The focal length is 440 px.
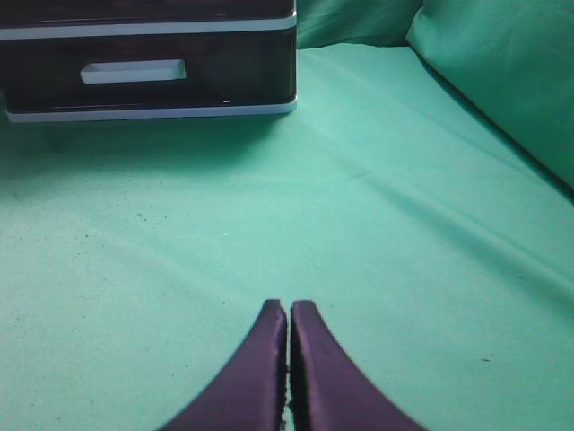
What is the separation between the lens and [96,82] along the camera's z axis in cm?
46.7

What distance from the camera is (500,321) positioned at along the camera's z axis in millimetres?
272

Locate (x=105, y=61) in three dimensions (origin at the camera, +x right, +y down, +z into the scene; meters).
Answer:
(-0.193, -0.145, 0.465)

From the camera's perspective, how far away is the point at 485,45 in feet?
1.501

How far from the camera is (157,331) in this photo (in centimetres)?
27.4

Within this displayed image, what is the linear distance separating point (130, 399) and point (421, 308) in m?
0.179

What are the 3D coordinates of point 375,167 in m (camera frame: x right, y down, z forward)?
(0.080, -0.030, 0.409)

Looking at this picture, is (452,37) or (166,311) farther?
(452,37)

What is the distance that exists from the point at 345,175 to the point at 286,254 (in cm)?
11.2

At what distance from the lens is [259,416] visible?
66mm

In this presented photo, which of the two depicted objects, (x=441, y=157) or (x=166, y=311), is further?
(x=441, y=157)

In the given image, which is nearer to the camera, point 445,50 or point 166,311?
point 166,311

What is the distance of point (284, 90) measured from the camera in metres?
0.486

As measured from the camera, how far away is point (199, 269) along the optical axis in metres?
0.314

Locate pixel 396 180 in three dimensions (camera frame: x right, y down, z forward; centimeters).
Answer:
(9.6, -1.7, 39.2)

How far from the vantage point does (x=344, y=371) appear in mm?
81

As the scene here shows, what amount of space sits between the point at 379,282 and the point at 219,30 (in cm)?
29.8

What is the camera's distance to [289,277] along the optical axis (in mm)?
305

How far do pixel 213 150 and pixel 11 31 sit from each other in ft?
0.741

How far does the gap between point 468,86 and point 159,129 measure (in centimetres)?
34.6

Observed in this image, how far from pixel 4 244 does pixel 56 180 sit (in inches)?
3.31
